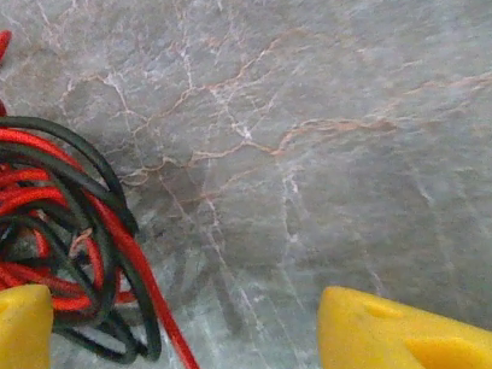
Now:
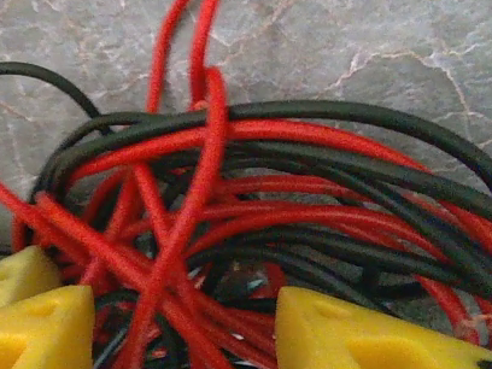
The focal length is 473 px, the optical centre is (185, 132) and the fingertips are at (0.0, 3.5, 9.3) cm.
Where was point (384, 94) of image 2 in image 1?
[85, 104]
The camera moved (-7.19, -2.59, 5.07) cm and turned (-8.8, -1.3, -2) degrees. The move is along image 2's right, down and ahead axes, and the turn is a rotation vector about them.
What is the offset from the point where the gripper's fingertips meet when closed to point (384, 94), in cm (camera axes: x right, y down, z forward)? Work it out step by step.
In image 1: (85, 104)
Lens distortion: small
With the camera's turn undone = (85, 104) rotated by (8.8, 1.3, 2) degrees = (96, 27)
Parallax in x = 96 − 384 = -288 px
Pixels from centre = 96 − 185 = -89 px
Depth = (focal length × move right − pixels from centre × move ahead) ÷ parallax = (473 × (-7.19) − (-89) × 5.07) ÷ (-288) = (-3400.87 − (-451.23)) ÷ (-288) = -2949.64 ÷ (-288) = 10.2 cm
Right of the camera = (x − centre x) × depth ÷ focal length = (384 − 185) × 10.2 ÷ 473 = 4.3 cm
Down from the camera = (y − centre y) × depth ÷ focal length = (94 − 132) × 10.2 ÷ 473 = -0.8 cm
From the fingertips = (right, down, depth) − fingertips = (4.3, -0.8, 10.2) − (0.0, 3.5, 9.3) = (4.3, -4.3, 0.9) cm
Is that point where the fingertips would close? no
